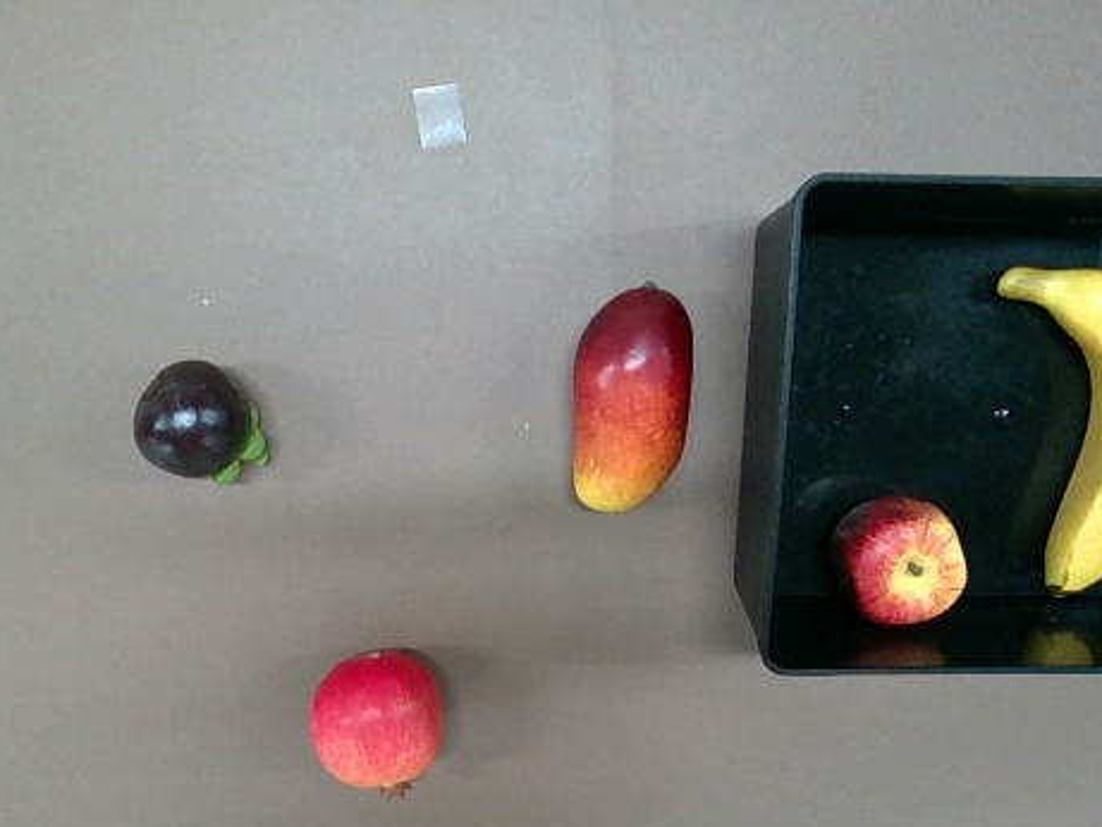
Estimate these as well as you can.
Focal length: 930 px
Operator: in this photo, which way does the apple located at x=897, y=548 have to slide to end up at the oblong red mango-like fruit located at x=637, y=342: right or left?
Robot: left
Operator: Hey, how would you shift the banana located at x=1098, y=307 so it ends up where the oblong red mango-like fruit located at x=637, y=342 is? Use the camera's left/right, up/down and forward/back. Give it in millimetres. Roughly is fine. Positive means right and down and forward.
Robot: [-251, 25, -23]
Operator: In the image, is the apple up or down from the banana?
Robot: down
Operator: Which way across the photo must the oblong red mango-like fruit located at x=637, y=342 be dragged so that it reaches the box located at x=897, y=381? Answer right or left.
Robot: right
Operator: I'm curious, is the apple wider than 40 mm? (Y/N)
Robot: Y.
